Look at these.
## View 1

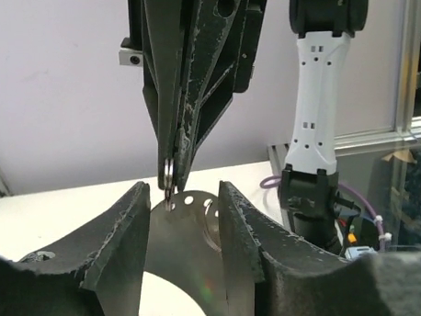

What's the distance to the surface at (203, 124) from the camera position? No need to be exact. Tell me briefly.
Roughly 0.19 meters from the viewpoint.
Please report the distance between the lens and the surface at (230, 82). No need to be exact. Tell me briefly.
Close to 0.20 meters.
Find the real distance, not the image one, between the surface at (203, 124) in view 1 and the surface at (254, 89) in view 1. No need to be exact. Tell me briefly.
Somewhere around 0.63 meters.
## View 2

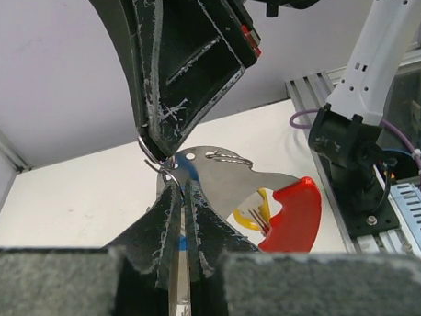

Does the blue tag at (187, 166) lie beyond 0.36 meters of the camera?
nope
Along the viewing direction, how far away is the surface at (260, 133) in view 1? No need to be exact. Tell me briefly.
Looks like 0.86 meters.
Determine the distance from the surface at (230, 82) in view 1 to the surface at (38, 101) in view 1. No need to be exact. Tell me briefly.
roughly 0.73 meters
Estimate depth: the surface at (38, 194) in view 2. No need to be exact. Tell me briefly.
0.81 meters, roughly.
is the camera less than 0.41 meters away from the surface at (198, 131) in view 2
nope
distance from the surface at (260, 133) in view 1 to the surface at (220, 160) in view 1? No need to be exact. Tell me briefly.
Somewhere around 0.12 meters.
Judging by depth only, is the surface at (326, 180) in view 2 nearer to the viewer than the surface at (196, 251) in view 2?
nope
